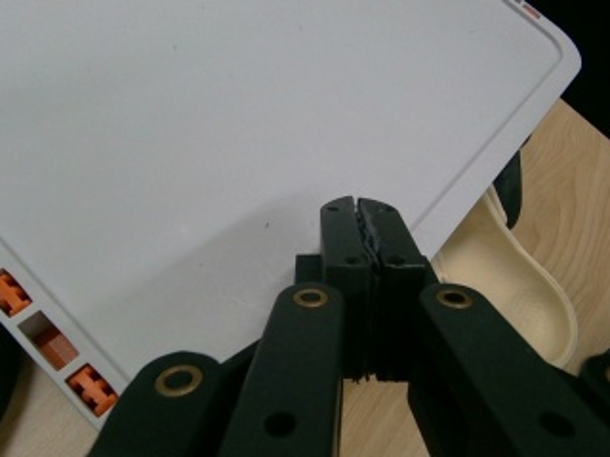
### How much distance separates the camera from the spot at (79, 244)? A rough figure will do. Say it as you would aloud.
Ten centimetres.

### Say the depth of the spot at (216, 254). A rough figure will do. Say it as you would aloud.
Ten centimetres.

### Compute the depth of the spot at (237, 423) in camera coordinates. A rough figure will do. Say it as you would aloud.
Five centimetres.

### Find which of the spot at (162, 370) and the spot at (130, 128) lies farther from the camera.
The spot at (130, 128).

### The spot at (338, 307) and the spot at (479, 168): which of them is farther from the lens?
The spot at (479, 168).

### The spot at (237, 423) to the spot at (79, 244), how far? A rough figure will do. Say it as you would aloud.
Seven centimetres.

